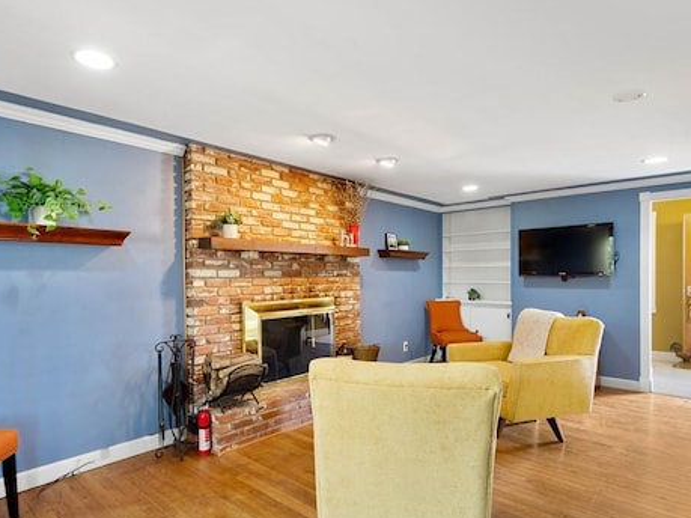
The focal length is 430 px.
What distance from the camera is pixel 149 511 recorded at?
2258mm

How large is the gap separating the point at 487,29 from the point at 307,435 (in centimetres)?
300

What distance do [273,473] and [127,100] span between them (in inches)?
98.4

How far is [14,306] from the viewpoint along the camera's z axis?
7.83ft

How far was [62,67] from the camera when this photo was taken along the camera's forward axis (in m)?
2.08

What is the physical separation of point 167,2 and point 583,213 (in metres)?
5.14

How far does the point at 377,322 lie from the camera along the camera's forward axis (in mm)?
5309

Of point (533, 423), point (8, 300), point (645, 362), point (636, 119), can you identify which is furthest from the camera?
point (645, 362)

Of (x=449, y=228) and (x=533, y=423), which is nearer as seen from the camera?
(x=533, y=423)

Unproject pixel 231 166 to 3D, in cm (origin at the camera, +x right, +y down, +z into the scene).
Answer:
(-96, -76, 355)

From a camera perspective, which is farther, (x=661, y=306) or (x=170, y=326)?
(x=661, y=306)

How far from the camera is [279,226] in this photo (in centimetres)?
399

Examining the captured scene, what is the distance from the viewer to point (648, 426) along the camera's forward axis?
3811 mm

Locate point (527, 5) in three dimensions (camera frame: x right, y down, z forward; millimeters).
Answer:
(693, -977, 1781)

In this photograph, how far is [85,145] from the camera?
2755 mm

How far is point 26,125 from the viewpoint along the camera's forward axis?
8.16ft

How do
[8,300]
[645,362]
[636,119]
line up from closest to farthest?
1. [8,300]
2. [636,119]
3. [645,362]

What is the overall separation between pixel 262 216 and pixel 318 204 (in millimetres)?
783

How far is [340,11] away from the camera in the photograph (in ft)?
5.73

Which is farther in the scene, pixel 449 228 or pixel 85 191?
pixel 449 228

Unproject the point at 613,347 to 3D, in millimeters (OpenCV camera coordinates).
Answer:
(2995, 1003, 5194)

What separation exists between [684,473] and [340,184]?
355 centimetres

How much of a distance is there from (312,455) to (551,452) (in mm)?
1714
